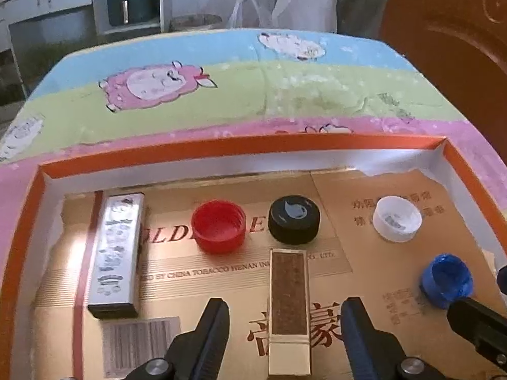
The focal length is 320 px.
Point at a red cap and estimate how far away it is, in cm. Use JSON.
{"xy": [217, 221], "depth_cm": 17.4}
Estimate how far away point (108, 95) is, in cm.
27.0
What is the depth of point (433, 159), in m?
0.230
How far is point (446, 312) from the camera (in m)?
0.161
